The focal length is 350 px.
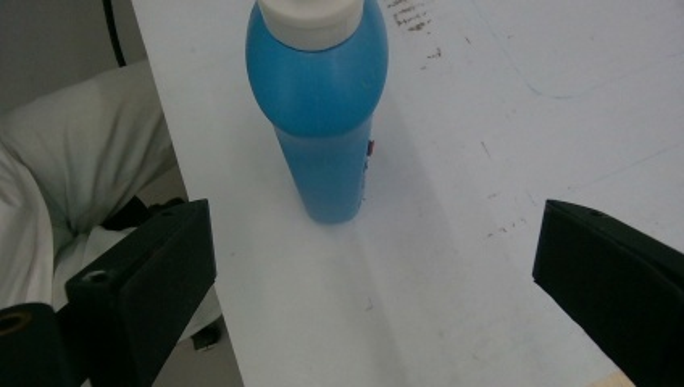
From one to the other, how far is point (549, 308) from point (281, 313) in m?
0.19

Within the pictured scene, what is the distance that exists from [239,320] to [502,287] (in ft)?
0.63

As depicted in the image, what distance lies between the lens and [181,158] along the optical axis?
0.29 metres

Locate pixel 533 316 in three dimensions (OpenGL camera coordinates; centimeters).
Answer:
(13.8, -8.9, -25.0)

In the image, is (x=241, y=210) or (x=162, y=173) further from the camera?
(x=162, y=173)

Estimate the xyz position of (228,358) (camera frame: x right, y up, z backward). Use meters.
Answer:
(-0.268, -0.393, -0.827)

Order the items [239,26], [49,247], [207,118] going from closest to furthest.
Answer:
[207,118] < [239,26] < [49,247]

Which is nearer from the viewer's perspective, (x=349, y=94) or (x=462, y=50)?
(x=349, y=94)

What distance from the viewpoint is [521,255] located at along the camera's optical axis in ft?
0.86

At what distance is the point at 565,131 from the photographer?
0.954 ft

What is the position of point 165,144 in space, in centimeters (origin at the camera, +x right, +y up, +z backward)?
(-24.6, 6.8, -48.9)

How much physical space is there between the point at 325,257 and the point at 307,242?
1.7cm

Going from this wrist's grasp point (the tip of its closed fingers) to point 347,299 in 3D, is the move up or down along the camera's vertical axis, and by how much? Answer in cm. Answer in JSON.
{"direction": "down", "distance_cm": 7.1}

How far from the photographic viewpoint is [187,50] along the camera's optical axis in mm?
317

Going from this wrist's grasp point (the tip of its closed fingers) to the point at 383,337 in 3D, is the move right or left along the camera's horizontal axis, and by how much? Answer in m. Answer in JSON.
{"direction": "right", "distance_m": 0.021}

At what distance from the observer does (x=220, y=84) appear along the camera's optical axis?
12.07 inches

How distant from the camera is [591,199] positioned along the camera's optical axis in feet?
0.90

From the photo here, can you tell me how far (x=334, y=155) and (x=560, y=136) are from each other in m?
0.24

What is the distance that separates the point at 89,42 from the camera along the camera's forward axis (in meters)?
1.10

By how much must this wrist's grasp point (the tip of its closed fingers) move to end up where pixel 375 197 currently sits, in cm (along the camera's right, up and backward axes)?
(1.8, 0.3, -16.4)

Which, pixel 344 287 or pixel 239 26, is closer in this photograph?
pixel 344 287

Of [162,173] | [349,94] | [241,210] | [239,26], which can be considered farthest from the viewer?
[162,173]

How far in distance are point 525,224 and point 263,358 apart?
0.714ft

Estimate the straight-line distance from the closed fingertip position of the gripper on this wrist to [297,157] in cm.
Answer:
5.0

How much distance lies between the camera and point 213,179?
0.28 metres

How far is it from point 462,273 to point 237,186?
18.5 centimetres

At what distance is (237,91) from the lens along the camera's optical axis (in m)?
0.30
